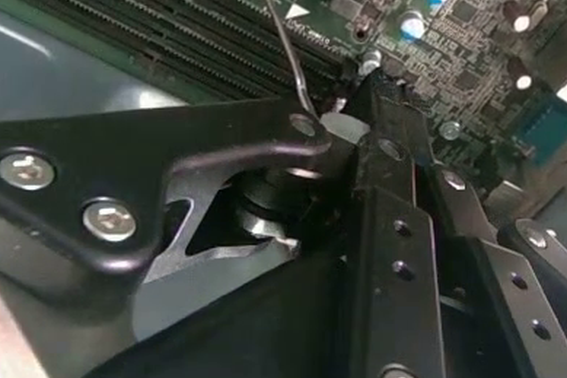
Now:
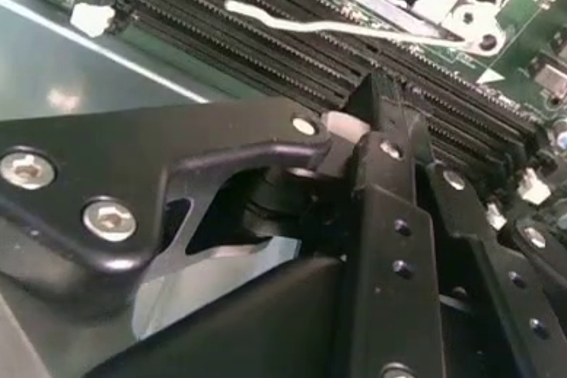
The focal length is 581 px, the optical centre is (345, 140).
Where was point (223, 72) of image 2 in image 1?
[50, 15]
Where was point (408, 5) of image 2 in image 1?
out of view
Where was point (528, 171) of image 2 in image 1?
[339, 100]
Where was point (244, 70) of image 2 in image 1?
[69, 13]
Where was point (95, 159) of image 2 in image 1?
on the gripper
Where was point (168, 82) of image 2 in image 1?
out of view
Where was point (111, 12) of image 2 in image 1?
out of view
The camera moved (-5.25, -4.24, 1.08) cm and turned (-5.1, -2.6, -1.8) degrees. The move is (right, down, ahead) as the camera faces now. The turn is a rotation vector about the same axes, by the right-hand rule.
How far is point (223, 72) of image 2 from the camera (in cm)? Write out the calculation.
In image 1: (50, 15)
Lens distortion: small
With the camera's turn undone = (50, 15) rotated by (5.1, 2.6, 1.8) degrees = (81, -46)
Shift in x = 81 - 223 = -142 px
Pixels from centre = 81 - 345 = -264 px
Depth = (focal length * move right - pixels from centre * move ahead) / shift = (581 * (-5.25) - (-264) * 1.08) / (-142) = (-3050.25 - (-285.12)) / (-142) = -2765.13 / (-142) = 19.5 cm
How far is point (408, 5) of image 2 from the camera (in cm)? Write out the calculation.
In image 1: out of view, so can't triangulate
Estimated depth ≈ 16.8 cm
